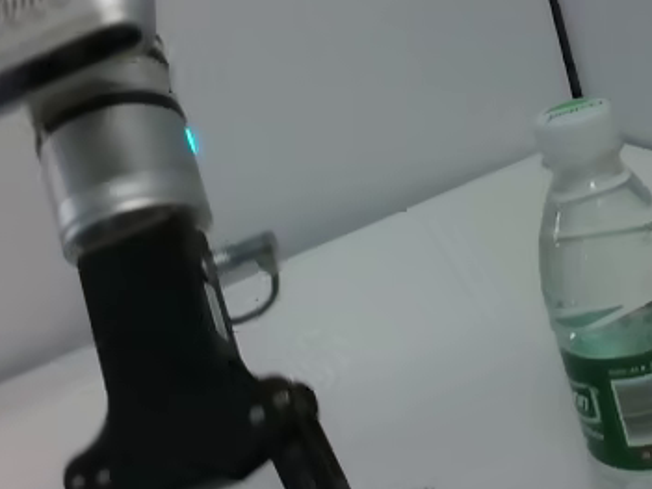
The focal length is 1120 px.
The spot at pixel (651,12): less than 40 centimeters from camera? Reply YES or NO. NO
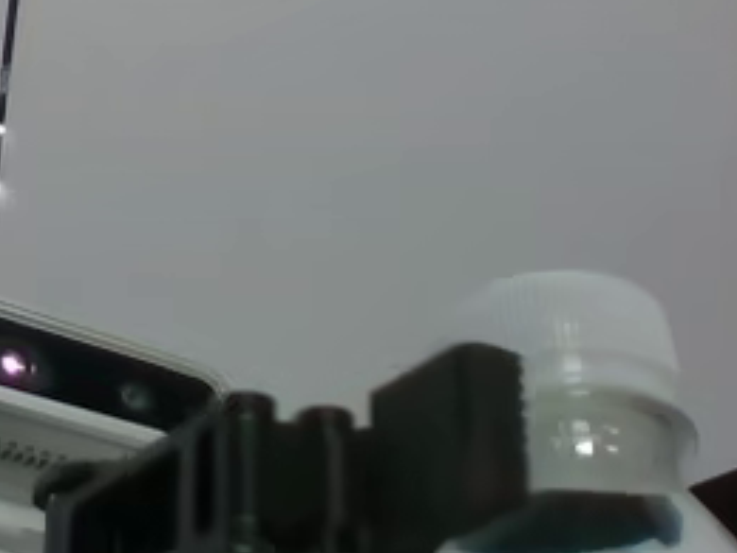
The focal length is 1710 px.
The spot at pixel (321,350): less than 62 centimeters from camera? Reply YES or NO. NO
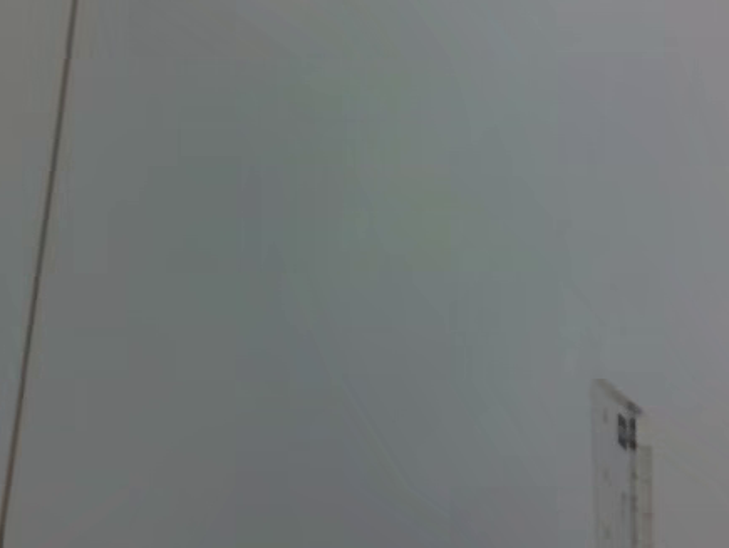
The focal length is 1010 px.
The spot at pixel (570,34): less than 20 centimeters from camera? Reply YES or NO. NO
